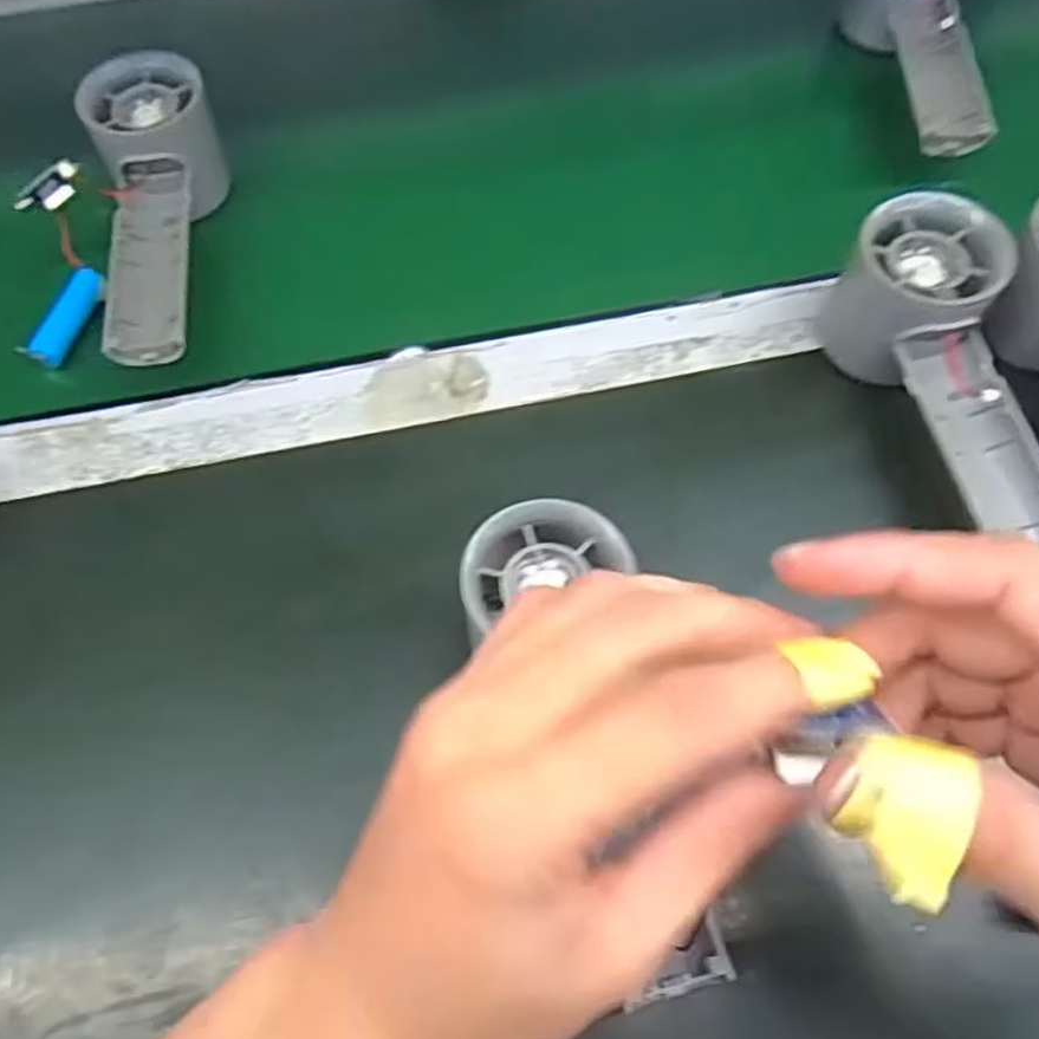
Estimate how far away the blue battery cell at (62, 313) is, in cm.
39.4
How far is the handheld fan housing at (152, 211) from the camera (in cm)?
39.1
